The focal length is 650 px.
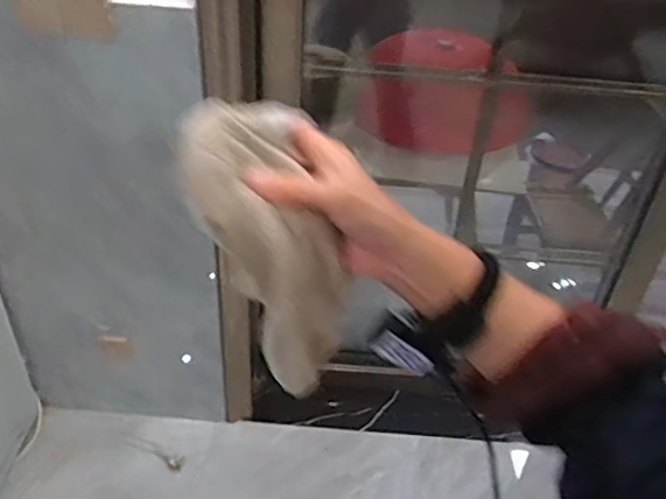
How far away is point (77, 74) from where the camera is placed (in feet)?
4.162

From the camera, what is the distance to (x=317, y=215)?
0.445m

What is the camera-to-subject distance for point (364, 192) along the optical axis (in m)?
0.443

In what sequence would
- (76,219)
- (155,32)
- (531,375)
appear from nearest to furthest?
(531,375), (155,32), (76,219)

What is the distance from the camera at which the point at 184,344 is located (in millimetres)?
1824

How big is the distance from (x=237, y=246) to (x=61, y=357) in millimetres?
1561

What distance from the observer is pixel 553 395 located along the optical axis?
46.9cm

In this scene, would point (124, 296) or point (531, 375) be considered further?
point (124, 296)

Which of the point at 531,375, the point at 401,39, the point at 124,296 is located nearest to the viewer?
the point at 531,375

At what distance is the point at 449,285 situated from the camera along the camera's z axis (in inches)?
18.26

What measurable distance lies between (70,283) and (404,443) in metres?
1.100

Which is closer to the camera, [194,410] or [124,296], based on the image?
[124,296]

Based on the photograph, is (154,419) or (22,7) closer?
(22,7)

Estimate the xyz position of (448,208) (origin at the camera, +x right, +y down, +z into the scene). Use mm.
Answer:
(486, -174, 2723)

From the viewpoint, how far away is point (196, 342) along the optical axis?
181.5 centimetres

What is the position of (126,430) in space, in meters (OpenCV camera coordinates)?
(-0.616, 0.541, 1.931)

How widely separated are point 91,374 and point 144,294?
361mm

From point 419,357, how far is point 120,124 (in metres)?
1.028

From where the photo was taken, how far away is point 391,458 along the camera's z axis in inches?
76.79

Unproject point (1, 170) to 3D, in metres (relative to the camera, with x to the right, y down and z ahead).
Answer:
(-0.734, -0.174, 1.434)

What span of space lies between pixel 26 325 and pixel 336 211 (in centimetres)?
154.3

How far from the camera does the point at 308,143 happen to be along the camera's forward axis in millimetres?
478

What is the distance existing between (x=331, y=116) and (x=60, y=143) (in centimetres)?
125.3
